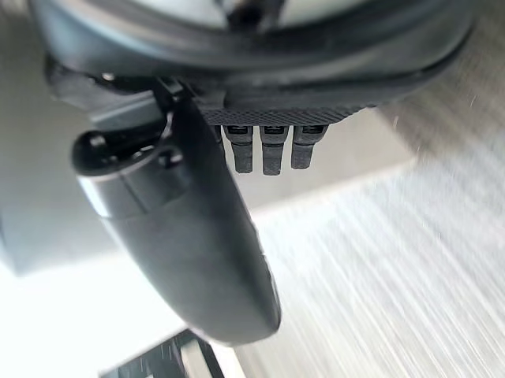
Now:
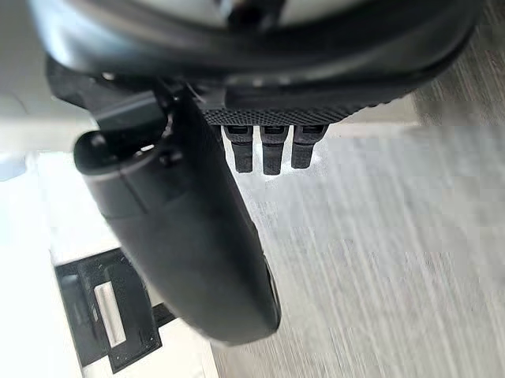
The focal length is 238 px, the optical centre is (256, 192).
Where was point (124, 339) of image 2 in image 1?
out of view
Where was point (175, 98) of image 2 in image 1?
on the gripper
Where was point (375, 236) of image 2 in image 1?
[416, 276]
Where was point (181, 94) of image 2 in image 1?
on the gripper
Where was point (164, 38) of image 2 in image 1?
on the gripper
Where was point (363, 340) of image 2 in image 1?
out of view
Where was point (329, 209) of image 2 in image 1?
[358, 257]
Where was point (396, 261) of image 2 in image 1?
[448, 299]
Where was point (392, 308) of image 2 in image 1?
[464, 354]
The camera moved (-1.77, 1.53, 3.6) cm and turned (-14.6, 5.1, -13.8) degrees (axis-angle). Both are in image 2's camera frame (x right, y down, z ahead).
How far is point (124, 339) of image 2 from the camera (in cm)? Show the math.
In image 1: out of view, so can't triangulate
Depth ~ 110.0 cm
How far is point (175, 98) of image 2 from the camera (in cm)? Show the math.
In image 1: it moves with the camera, so can't triangulate
Depth ~ 5.2 cm
